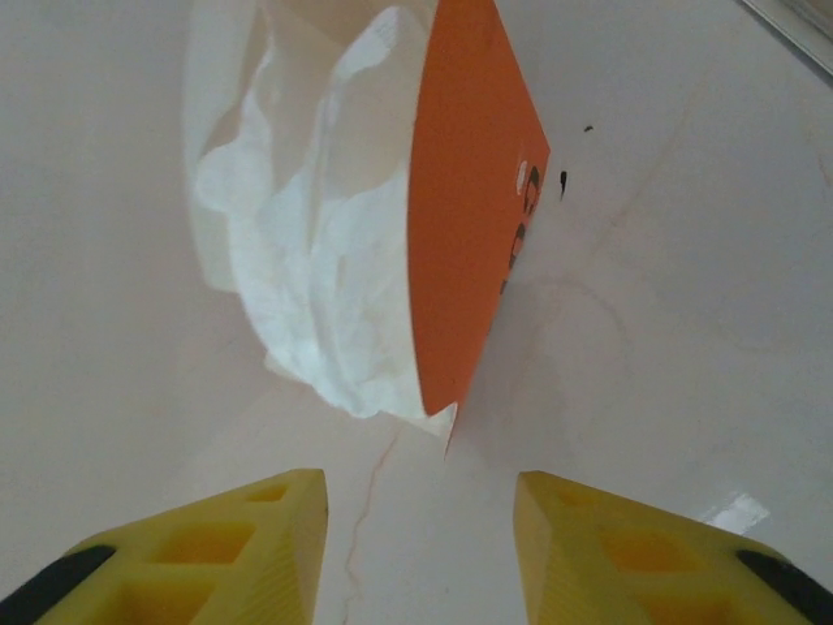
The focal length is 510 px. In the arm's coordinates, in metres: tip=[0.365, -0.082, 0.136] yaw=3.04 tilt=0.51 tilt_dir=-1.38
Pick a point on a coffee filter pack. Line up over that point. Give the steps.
Coffee filter pack: pixel (462, 195)
Spot straight below the gripper: (466, 401)
Offset right in the picture ≈ 0.007 m
Offset up in the picture ≈ 0.059 m
Picture right, in the arm's axes = (cos(yaw), sin(yaw)) = (cos(3.04), sin(3.04)) = (-0.995, 0.101)
Picture up, in the arm's axes = (-sin(yaw), cos(yaw)) = (-0.101, -0.995)
Move = offset right × picture right + offset up × picture up = 0.007 × (-0.995, 0.101) + 0.059 × (-0.101, -0.995) = (-0.013, -0.058) m
Target = tip + move = (0.365, -0.082) + (-0.013, -0.058) = (0.352, -0.140) m
Distance to move = √((-0.013)² + (-0.058)²) = 0.059 m
Lined up before the move (within 0.02 m)? 0.059 ≥ 0.02, so no
